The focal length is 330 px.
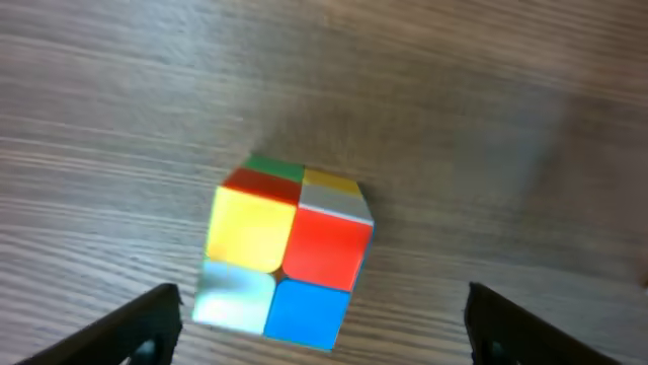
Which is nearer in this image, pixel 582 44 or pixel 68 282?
pixel 582 44

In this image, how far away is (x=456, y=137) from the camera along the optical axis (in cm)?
14.3

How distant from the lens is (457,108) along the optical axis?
0.140 meters

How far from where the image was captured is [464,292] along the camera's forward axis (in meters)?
0.164

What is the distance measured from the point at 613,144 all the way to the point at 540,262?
6.2 cm

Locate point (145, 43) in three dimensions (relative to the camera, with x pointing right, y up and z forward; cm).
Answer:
(-7.3, 5.7, 13.2)

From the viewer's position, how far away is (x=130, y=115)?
13.9 centimetres

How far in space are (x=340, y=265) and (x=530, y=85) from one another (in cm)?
11.1

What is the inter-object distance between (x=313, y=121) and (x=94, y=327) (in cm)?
10.2

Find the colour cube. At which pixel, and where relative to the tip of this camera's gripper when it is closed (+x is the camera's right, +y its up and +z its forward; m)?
[289,248], offset (-0.010, 0.014, 0.005)

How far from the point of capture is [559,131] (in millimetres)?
143

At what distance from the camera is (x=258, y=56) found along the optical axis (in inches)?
5.26

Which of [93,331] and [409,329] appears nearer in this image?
[93,331]

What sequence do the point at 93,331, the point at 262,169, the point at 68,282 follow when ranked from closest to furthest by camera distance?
the point at 93,331 < the point at 262,169 < the point at 68,282

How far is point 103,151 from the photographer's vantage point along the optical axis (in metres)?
0.143

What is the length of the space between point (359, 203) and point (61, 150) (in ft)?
0.435

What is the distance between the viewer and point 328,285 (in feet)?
0.339

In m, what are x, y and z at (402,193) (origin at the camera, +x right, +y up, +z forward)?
(0.035, -0.004, 0.150)
